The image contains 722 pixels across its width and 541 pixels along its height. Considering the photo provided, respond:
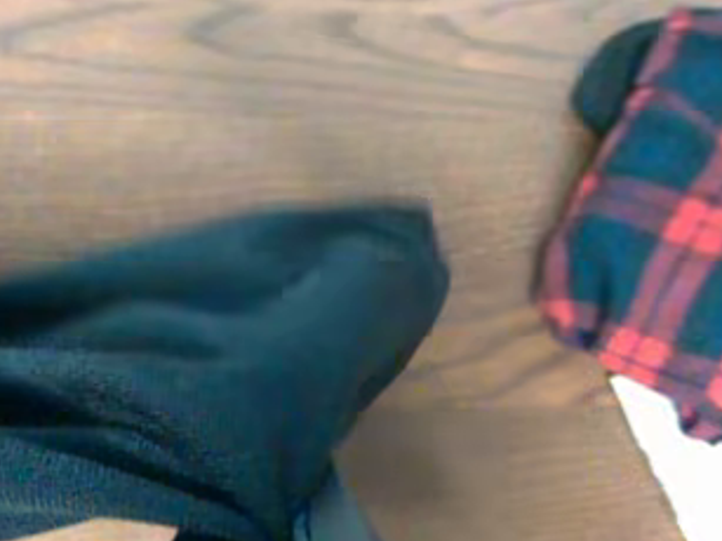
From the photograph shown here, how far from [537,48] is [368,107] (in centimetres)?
14.1

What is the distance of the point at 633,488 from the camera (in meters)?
0.398

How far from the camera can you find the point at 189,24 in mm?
493

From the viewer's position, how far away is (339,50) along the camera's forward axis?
0.507 m

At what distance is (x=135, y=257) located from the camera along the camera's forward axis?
40.4cm

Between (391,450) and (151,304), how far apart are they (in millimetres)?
143

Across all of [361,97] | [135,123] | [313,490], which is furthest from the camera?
[361,97]

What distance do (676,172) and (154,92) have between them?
30.0 cm

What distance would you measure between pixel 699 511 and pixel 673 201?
15.1 centimetres

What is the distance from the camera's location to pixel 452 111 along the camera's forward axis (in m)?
0.498

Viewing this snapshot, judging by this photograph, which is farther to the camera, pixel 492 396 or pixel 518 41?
pixel 518 41

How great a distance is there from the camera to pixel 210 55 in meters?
0.484

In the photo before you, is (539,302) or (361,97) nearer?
(539,302)

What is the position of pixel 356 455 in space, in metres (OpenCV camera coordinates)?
(-0.003, 0.089, 0.378)

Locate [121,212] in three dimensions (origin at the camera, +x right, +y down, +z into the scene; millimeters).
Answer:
(-134, -32, 415)

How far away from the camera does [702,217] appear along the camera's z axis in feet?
1.316

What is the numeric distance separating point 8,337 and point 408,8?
349 millimetres

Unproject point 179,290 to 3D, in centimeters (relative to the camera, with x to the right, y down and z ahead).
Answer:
(-9.7, 1.1, 40.0)

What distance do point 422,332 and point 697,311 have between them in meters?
0.135

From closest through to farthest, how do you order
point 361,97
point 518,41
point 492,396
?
point 492,396
point 361,97
point 518,41

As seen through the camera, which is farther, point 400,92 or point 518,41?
point 518,41

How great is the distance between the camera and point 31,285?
384 mm

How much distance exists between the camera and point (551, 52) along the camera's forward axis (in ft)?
1.783
